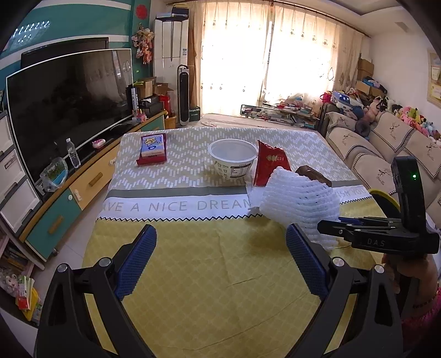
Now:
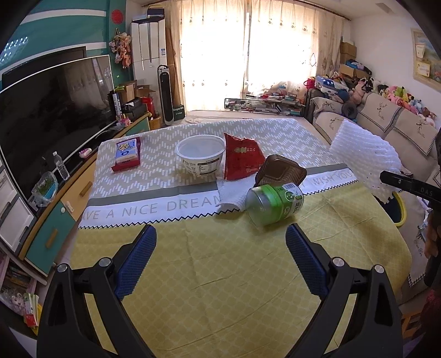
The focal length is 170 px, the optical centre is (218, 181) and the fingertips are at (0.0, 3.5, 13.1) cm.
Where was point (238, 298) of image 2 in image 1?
[266, 298]
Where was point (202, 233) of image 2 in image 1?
[233, 234]
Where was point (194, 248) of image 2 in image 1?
[226, 248]
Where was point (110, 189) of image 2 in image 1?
[135, 182]
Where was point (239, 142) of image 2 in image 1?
[271, 150]
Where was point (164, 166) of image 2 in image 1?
[192, 165]
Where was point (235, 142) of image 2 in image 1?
[267, 150]
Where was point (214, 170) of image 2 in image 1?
[244, 175]
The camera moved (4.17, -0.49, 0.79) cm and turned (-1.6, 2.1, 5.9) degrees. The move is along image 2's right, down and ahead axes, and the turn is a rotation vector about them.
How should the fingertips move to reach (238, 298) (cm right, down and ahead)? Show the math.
Match in image 1: (266, 298)
Lens distortion: too large to triangulate
Depth ~ 15.5 cm
Right of the camera ~ 2.1 cm
Down from the camera ~ 13.0 cm
From the fingertips = (right, down, depth) - fingertips = (2.1, 13.0, 15.5) - (0.0, 3.5, 13.1) = (2.1, 9.5, 2.4) cm
Between the fingers? no
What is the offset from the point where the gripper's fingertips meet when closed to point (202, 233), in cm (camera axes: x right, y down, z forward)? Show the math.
Match in image 1: (233, 234)
Lens distortion: small
With the camera's turn undone = (233, 234) rotated by (1.6, -2.1, -5.9) degrees = (232, 227)
Shift in x = 232 - 202 = 30 px
Pixels from centre = 232 - 218 = 14 px
Depth = (focal length * move right - pixels from centre * move ahead) / shift = (170 * 4.17 - 14 * 0.79) / 30 = (708.9 - 11.06) / 30 = 697.84 / 30 = 23.3 cm
Right of the camera ~ -2.3 cm
Down from the camera ~ 7.3 cm
From the fingertips = (right, down, depth) - fingertips = (-2.3, 7.3, 23.3) - (0.0, 3.5, 13.1) = (-2.3, 3.8, 10.2) cm
Between the fingers? no
